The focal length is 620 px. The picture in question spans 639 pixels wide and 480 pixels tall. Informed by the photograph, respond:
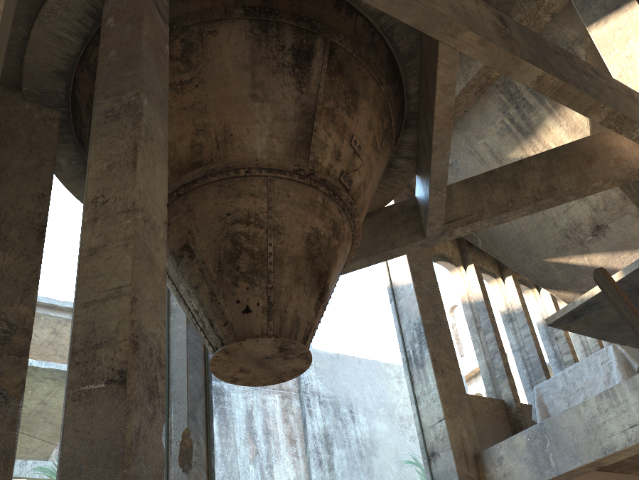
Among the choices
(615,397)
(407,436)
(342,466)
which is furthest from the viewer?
(407,436)

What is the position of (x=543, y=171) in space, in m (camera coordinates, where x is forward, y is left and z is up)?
(7.20, -2.49, 0.75)

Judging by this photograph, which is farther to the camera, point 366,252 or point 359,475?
point 359,475

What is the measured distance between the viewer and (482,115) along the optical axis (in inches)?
419

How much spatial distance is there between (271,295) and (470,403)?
5.69 m

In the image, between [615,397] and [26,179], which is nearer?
[26,179]

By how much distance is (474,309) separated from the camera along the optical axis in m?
10.9

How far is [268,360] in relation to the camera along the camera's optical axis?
489 centimetres

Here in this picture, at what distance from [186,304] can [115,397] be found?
2.63 meters

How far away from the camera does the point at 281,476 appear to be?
45.7 m

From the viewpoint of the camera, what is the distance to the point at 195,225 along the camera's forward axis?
4.94 meters

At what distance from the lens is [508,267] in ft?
38.8

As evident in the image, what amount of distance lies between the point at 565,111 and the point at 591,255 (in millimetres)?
2266

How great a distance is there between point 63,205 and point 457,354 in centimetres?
4831

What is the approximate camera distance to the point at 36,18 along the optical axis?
214 inches

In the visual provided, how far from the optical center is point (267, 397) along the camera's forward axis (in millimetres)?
48720

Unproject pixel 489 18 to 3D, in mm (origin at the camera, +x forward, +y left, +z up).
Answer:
(5670, -1439, 1856)

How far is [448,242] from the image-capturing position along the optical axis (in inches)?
457

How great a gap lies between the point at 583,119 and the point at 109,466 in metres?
9.17

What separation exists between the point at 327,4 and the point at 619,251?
261 inches

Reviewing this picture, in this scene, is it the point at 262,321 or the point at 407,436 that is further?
the point at 407,436

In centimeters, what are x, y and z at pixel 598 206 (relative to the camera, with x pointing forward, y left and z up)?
(986, -428, 49)

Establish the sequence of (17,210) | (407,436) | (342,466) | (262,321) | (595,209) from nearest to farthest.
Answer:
(262,321) < (17,210) < (595,209) < (342,466) < (407,436)
